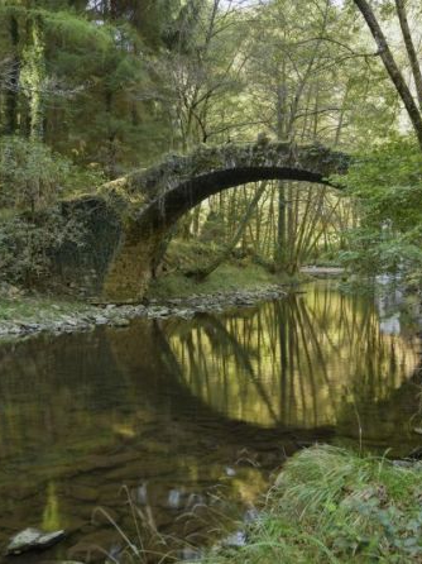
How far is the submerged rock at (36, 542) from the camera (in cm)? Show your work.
Endpoints: (6, 546), (65, 532)
Physical size ≈ 31.1 cm
Size in pixels = √((65 - 6)² + (546 - 532)²) = 61 px
Focal length ≈ 540 px
Distance = focal length × physical size / size in pixels = 540 × 31.1 / 61 = 275.3 cm
